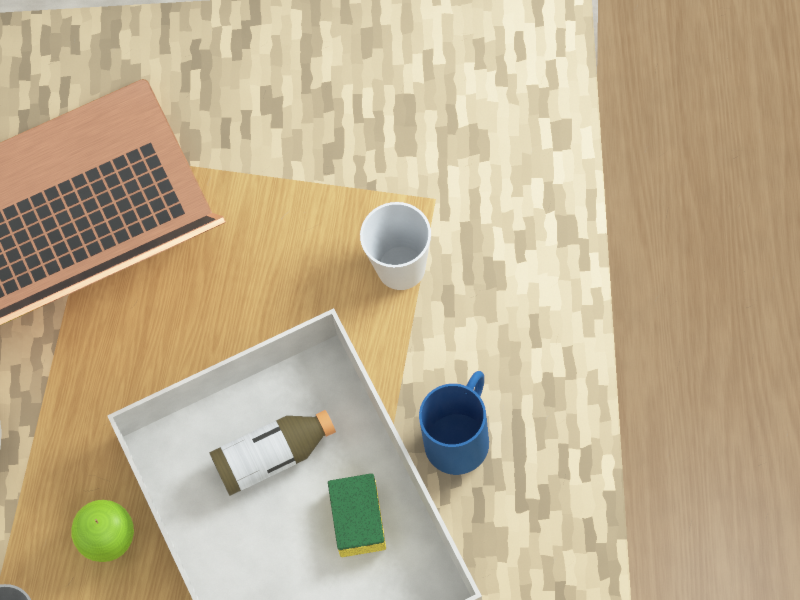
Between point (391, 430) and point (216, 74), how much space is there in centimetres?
57.0

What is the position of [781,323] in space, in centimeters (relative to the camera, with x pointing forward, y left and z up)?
(393.4, -60.3, -3.7)

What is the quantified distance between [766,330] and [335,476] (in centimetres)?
115.2

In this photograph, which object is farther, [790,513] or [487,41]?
[790,513]

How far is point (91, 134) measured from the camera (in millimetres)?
3183

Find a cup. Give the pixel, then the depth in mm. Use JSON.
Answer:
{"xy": [397, 243], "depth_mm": 3097}

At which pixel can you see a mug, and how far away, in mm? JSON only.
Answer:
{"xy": [455, 426], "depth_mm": 3012}

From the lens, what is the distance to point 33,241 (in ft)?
10.274

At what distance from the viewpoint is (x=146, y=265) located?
312.3 cm

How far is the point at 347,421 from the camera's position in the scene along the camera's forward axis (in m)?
3.024

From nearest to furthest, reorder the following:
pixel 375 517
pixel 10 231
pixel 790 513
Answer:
pixel 375 517
pixel 10 231
pixel 790 513

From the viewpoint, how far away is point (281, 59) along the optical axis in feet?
10.561

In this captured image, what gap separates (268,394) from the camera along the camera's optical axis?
3.044 metres

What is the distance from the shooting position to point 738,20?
414.0cm

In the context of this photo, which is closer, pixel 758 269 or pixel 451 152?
pixel 451 152

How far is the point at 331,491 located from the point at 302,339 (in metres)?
0.198

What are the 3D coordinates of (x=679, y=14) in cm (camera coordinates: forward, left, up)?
(415.1, -46.6, 47.6)

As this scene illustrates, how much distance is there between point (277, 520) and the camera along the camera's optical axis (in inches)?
117.44

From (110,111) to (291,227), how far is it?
0.940ft
